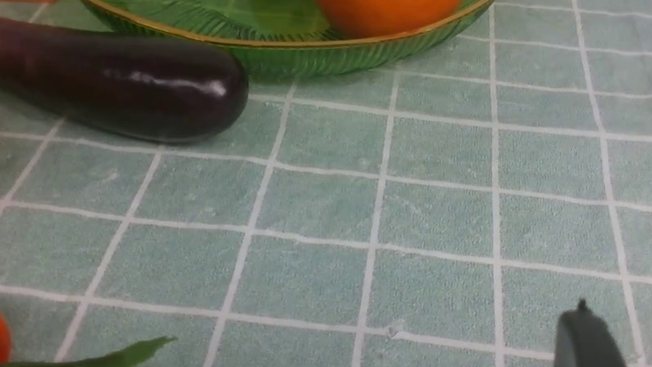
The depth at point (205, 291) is 0.267 meters.
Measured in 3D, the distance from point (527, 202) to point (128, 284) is 0.159 meters.
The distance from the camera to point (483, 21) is 0.405 meters.
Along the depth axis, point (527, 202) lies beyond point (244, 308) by 0.040 meters.
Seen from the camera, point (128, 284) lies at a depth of 0.269 meters.
